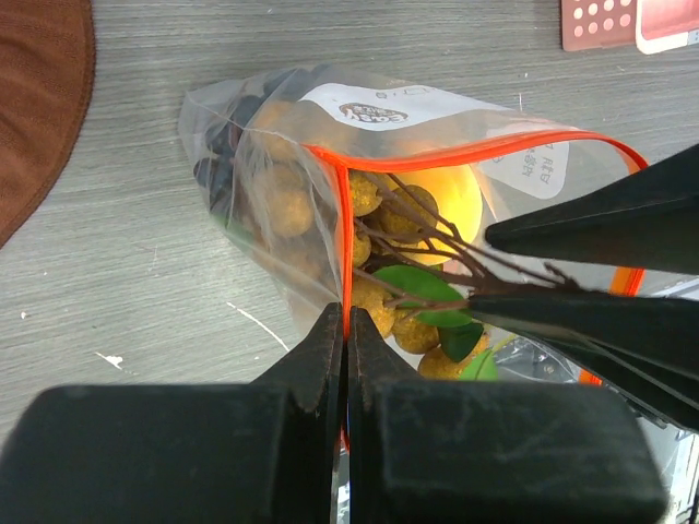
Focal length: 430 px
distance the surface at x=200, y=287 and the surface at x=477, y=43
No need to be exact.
I get 32cm.
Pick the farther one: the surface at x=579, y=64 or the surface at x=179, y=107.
The surface at x=579, y=64 is farther.
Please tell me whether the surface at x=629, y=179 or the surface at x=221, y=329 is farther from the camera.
The surface at x=221, y=329.
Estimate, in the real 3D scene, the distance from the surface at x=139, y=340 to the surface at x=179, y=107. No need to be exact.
18cm
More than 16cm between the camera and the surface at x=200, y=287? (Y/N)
Y.
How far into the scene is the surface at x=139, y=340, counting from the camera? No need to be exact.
The camera is 34cm from the surface at x=139, y=340.
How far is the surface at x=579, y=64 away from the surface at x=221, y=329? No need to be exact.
Around 44cm.
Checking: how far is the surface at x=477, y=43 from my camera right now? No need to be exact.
That's 38cm.
